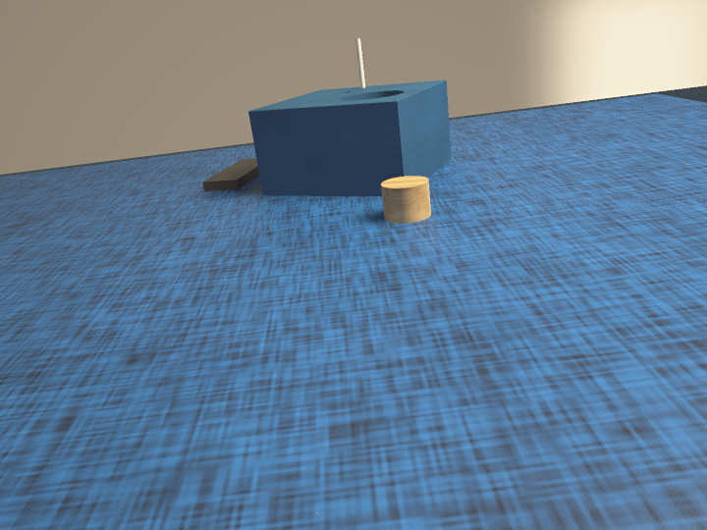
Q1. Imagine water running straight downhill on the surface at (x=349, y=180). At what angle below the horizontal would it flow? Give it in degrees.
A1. 90

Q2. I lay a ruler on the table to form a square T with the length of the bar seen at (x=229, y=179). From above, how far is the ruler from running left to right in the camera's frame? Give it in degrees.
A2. 15

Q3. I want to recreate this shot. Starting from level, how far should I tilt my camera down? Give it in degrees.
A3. 21

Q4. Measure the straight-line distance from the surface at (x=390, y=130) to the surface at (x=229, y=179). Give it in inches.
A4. 7

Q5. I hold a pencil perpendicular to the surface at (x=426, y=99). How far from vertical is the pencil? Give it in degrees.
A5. 90

